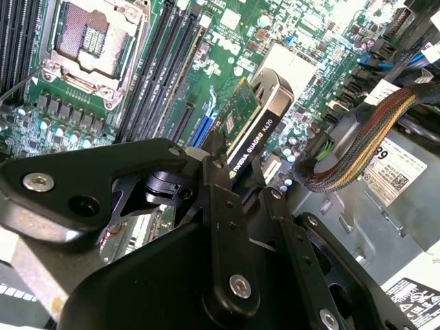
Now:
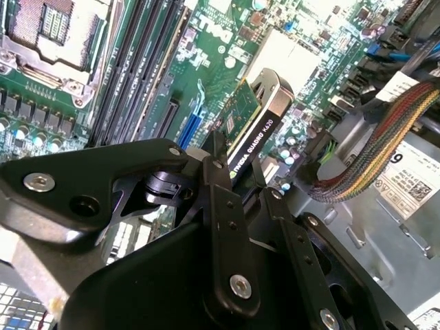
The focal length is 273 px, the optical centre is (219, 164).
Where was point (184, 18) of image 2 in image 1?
[199, 35]
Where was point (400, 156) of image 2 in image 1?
[386, 153]
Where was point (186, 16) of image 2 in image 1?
[201, 33]
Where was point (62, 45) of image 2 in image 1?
[98, 57]
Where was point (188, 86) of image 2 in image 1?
[202, 91]
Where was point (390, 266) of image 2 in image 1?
[372, 246]
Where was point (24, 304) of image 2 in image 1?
hidden
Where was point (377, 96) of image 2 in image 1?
[365, 100]
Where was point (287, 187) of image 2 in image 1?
[289, 183]
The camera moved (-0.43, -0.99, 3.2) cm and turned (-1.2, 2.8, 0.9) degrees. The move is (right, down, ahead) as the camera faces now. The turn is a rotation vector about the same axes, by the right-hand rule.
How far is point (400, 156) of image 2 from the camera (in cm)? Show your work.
Match in image 1: (386, 153)
Lens distortion: small
Without the rotation = (386, 153) rotated by (1.2, -2.8, -0.9) degrees = (368, 145)
Disparity in x = 368 - 400 = -32 px
Pixels from centre = 368 - 219 = 149 px
Depth = (focal length * move right - pixels from centre * move ahead) / disparity = (273 * (-0.43) - 149 * 3.2) / (-32) = (-117.39 - 476.8) / (-32) = -594.19 / (-32) = 18.6 cm
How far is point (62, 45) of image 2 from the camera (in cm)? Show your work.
Match in image 1: (98, 57)
Lens distortion: small
Without the rotation = (98, 57) rotated by (1.2, -2.8, -0.9) degrees = (79, 50)
Disparity in x = 79 - 62 = 17 px
Pixels from centre = 79 - 219 = -140 px
Depth = (focal length * move right - pixels from centre * move ahead) / disparity = (273 * (-0.43) - (-140) * 3.2) / 17 = (-117.39 - (-448)) / 17 = 330.61 / 17 = 19.4 cm
